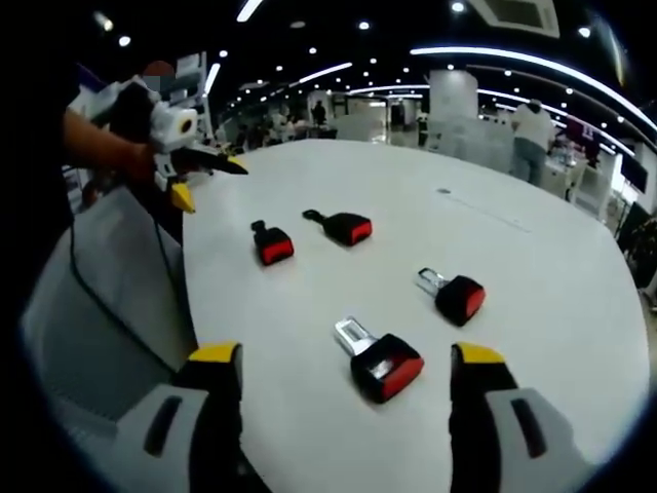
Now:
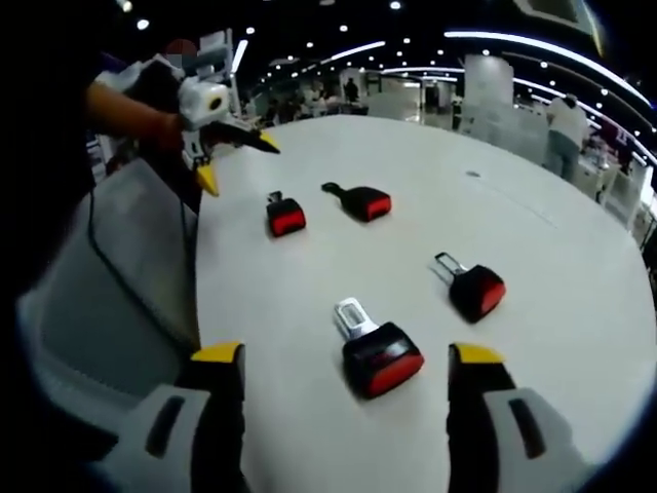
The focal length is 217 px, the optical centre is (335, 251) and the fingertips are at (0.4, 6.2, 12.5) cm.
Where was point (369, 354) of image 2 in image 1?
[376, 363]
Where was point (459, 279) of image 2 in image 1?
[443, 290]
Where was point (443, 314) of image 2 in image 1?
[432, 322]
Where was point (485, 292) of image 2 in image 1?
[467, 299]
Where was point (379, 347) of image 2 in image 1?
[384, 355]
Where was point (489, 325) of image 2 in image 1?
[474, 327]
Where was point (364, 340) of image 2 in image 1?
[369, 351]
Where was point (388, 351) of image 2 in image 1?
[393, 358]
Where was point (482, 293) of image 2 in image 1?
[466, 300]
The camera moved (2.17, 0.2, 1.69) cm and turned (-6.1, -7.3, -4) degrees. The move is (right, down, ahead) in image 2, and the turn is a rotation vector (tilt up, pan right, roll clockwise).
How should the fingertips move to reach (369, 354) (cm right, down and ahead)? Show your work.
Same point in image 1: (376, 363)
Lens distortion: large, but it mostly cancels out here
Without the rotation = (376, 363) rotated by (6.1, 7.3, 4) degrees = (396, 341)
Parallax in x = 396 - 369 = 27 px
Pixels from centre = 396 - 335 = 61 px
Depth = (focal length * move right - pixels from centre * move ahead) / parallax = (217 * 2.17 - 61 * 1.69) / 27 = (470.89 - 103.09) / 27 = 367.8 / 27 = 13.6 cm
Right of the camera: about 2.3 cm
Down from the camera: about 7.1 cm
Offset = (right, down, depth) - fingertips = (2.3, 7.1, 13.6) - (0.4, 6.2, 12.5) = (1.9, 0.9, 1.1) cm
Between the fingers? maybe
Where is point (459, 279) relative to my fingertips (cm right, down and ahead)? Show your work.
Same point in image 1: (443, 290)
Lens distortion: too large to triangulate
Depth: about 18.0 cm
Right of the camera: about 11.6 cm
Down from the camera: about 2.7 cm
Offset = (right, down, depth) - fingertips = (11.6, 2.7, 18.0) - (0.4, 6.2, 12.5) = (11.2, -3.5, 5.5) cm
Between the fingers? no
